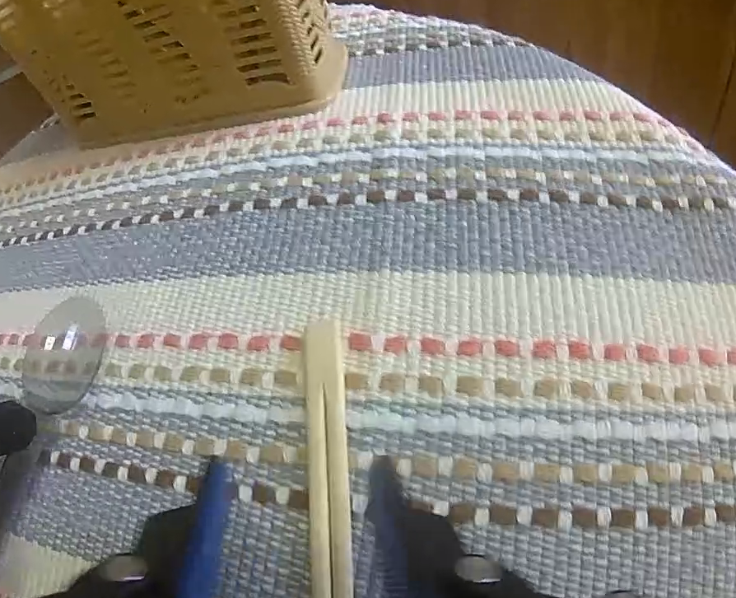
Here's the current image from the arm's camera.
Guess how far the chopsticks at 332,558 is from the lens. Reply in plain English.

About 5.5in.

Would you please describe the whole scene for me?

A pair of light wooden chopsticks, still joined at one end, lies on a woven striped cloth in grey, cream, pink and brown. A tan plastic basket with slotted sides stands near the top left, and a wooden surface shows beyond the cloth's curved edge. Dark gripper fingers, one with a blue part, are visible at the bottom, with a clear item at the left.

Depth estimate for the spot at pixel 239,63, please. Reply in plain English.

I'd say 9.2in.

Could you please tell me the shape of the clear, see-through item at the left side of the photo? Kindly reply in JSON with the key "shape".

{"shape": "oval"}

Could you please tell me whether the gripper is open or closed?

The gripper is open.

